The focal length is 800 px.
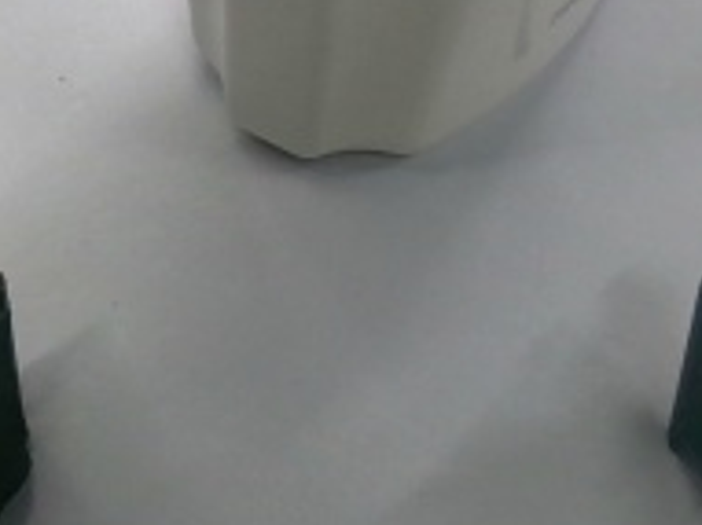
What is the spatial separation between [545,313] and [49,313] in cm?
6.8

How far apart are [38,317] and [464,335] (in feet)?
0.191

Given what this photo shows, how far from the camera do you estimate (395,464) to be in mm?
100

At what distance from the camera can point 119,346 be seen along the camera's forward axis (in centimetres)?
10.5

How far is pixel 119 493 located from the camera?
0.313ft

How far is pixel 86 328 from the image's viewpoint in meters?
0.106

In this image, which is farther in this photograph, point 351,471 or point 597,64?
point 597,64

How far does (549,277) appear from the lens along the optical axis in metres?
0.115

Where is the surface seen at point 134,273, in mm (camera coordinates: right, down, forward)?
(-30, 2, 110)

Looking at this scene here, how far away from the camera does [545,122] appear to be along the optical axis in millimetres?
128

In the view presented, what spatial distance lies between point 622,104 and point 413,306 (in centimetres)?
5.0

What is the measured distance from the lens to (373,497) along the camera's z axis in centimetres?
9.8

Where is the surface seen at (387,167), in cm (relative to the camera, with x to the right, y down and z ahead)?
(0.5, -1.4, 12.2)

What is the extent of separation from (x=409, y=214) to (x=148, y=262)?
0.125ft

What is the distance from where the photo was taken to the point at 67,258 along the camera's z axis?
0.363 feet

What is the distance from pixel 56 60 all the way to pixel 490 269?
76 mm

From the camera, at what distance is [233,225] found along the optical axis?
0.115 m

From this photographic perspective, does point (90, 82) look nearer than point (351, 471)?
No

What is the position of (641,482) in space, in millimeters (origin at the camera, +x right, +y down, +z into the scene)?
(37, 28, 102)
